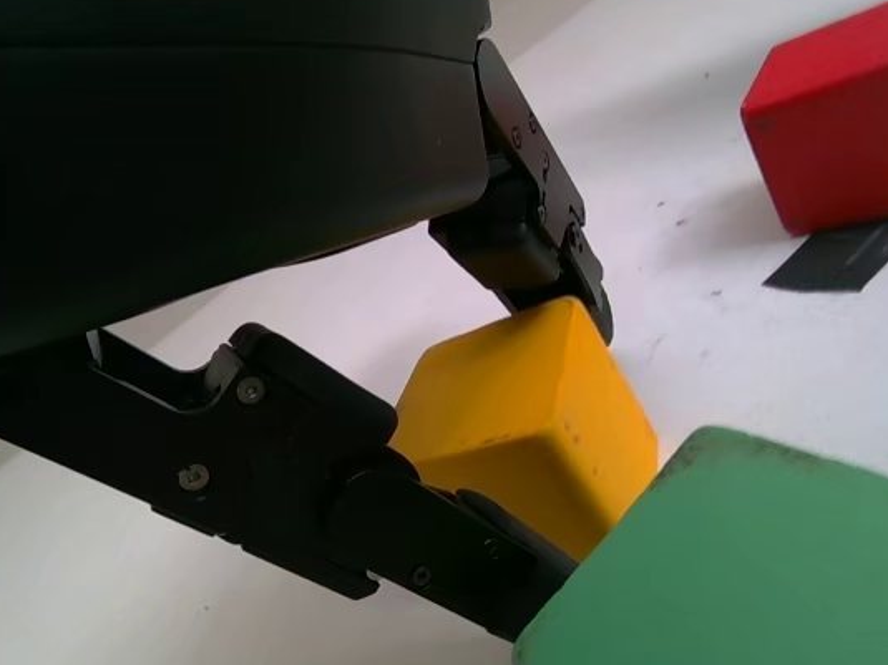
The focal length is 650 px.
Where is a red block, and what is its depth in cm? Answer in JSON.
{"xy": [863, 106], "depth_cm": 16.6}
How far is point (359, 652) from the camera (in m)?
0.177
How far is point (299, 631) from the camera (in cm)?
19.7
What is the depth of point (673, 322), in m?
0.204
